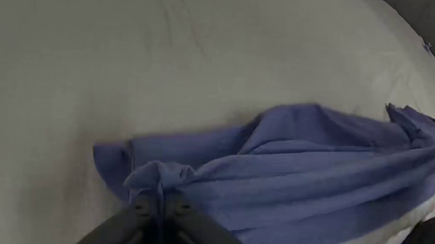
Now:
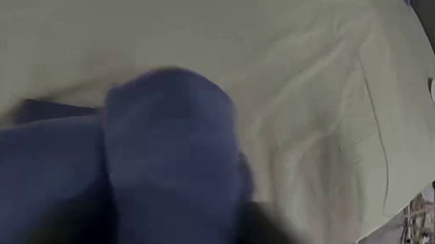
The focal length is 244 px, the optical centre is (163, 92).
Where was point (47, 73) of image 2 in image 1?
[293, 89]
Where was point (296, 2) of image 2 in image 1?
[373, 58]
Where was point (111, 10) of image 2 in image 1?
[303, 57]
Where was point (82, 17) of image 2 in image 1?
[291, 59]
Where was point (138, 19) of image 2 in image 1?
[318, 64]
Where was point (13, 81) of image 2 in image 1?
[276, 92]
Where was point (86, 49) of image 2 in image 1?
[305, 78]
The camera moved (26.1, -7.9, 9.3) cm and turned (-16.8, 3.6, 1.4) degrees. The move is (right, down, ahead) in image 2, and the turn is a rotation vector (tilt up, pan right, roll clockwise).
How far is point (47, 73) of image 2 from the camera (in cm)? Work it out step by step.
Match in image 1: (293, 89)
Lens distortion: too large to triangulate
Depth: about 20.3 cm
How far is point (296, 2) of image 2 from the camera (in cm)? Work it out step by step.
Match in image 1: (373, 58)
Lens distortion: too large to triangulate
Depth: about 32.8 cm
